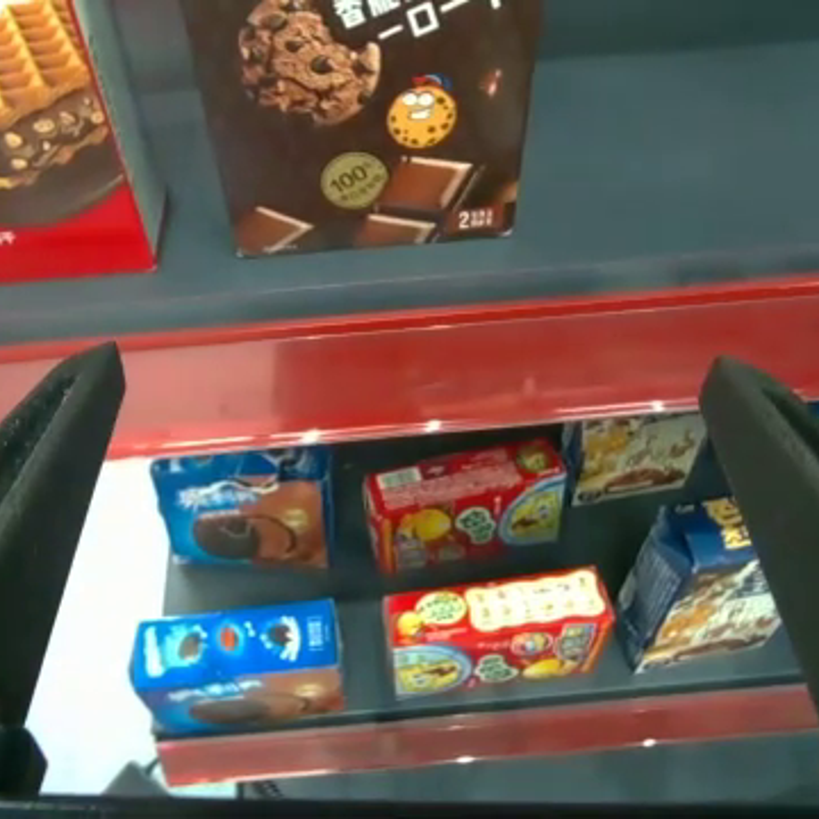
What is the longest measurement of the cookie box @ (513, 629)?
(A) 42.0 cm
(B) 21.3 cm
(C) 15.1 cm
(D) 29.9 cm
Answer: (C)
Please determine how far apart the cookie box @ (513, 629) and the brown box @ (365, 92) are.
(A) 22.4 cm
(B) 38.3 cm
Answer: (B)
